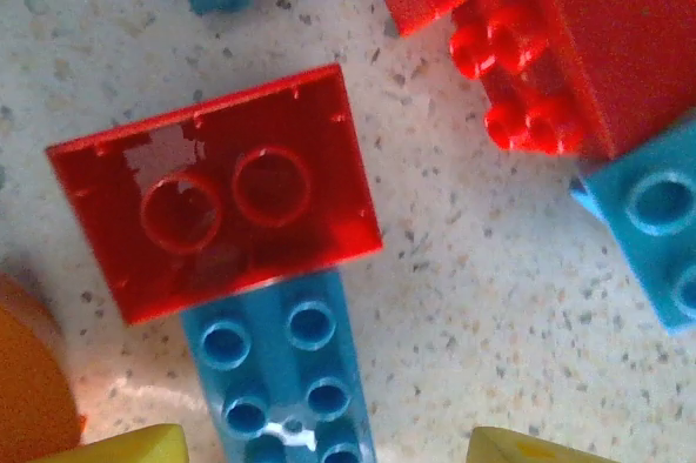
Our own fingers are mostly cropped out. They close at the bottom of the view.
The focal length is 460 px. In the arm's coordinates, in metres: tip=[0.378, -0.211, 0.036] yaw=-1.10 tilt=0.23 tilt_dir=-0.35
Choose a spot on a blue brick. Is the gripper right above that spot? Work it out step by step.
Blue brick: pixel (274, 351)
Where the gripper would land: (325, 448)
Offset right in the picture ≈ -0.009 m
Offset up in the picture ≈ 0.022 m
Picture right, in the arm's axes = (cos(yaw), sin(yaw)) = (cos(-1.10), sin(-1.10)) = (0.454, -0.891)
Picture up, in the arm's axes = (-sin(yaw), cos(yaw)) = (0.891, 0.454)
Move = offset right × picture right + offset up × picture up = -0.009 × (0.454, -0.891) + 0.022 × (0.891, 0.454) = (0.016, 0.018) m
Target = tip + move = (0.378, -0.211) + (0.016, 0.018) = (0.394, -0.193) m
Length of the move = √(0.016² + 0.018²) = 0.024 m
Lined up (within 0.02 m)? 0.024 ≥ 0.02, so no
